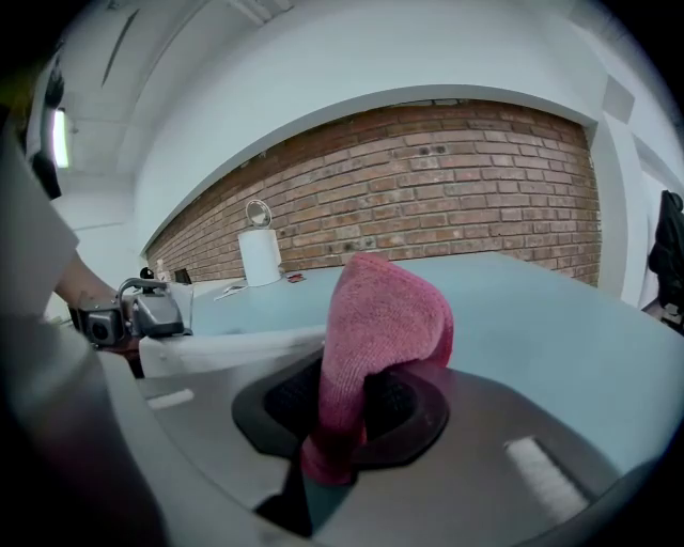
(1) How far is the spot at (374, 317) away from the cloth at (379, 342)?
Solution: Around 0.015 meters.
(2) Given 0.4 meters, is the spot at (265, 196) nearer the camera than that?
Solution: No.
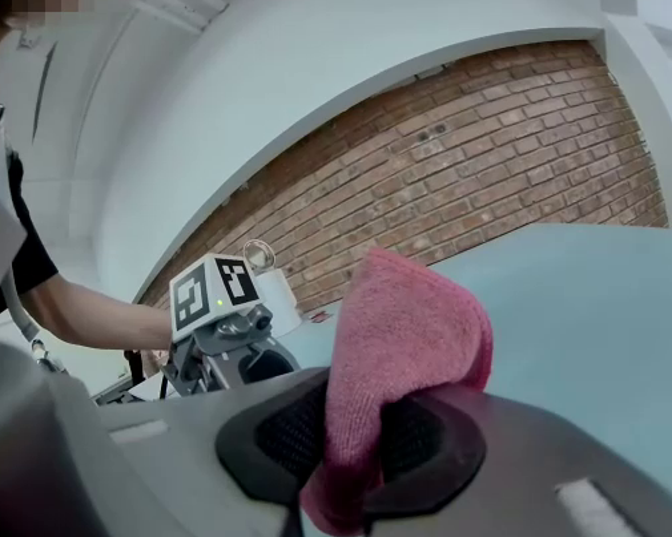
(3) How far is the folded pink cloth at (399, 335) away from the spot at (447, 265)?
Solution: Around 0.569 meters.
(4) Given 0.036 meters, is the folded pink cloth at (399, 335) nearer the camera than that?
Solution: No.
